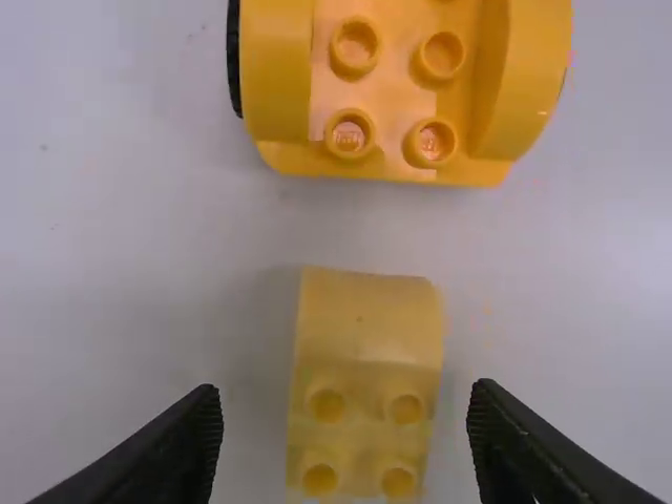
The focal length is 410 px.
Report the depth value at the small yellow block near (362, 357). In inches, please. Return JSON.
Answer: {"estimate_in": 3.2}
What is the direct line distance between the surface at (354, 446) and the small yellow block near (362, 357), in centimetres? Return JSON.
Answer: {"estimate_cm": 1.9}
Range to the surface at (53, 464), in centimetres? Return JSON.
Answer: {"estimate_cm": 10.5}
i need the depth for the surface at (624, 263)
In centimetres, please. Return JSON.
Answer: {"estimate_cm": 11.2}
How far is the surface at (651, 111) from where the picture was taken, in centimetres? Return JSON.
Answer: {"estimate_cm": 10.6}
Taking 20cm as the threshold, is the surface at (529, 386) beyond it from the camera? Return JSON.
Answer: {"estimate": false}
